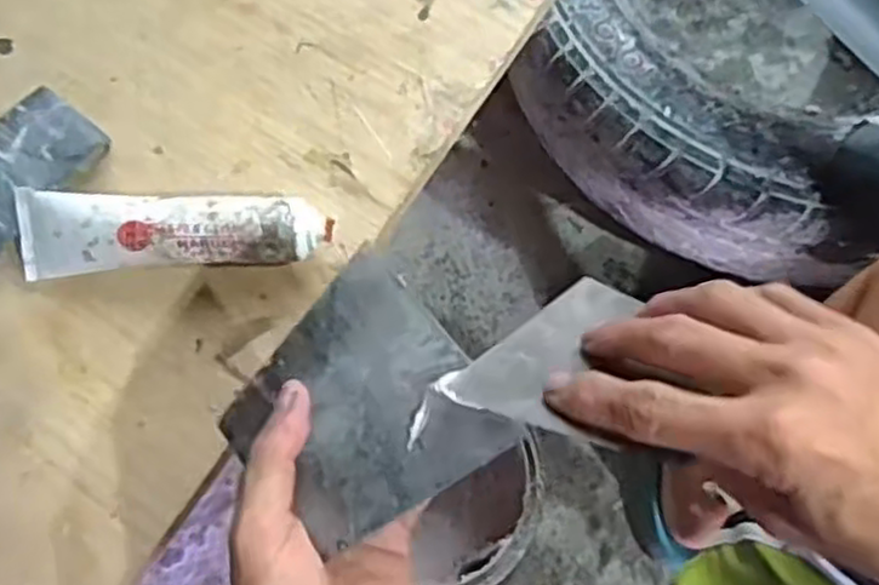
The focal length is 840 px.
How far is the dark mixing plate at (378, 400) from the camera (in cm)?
34.7
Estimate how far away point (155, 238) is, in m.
0.448
